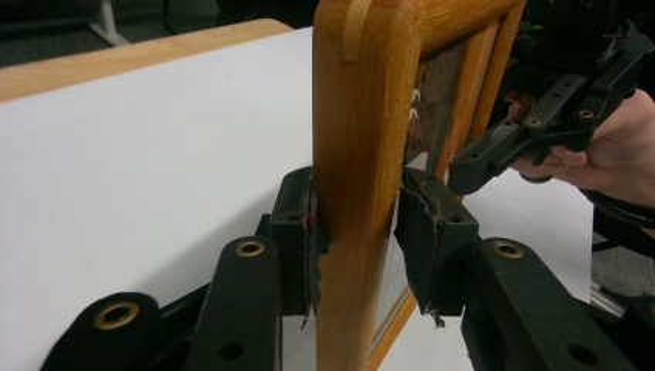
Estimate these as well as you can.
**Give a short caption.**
Gripper holding a wooden frame

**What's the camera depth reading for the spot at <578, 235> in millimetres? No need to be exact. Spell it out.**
three hundred fifty-six millimetres

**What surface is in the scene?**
A white tabletop

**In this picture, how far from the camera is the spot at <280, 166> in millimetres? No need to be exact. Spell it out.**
three hundred seventeen millimetres

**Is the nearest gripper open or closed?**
It is partly open, with its jaws on either side of a wooden edge.

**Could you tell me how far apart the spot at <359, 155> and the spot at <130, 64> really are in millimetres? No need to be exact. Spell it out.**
four hundred twenty-six millimetres

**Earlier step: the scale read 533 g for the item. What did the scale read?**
The scale read 533 g.

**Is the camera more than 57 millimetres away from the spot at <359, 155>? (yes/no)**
yes

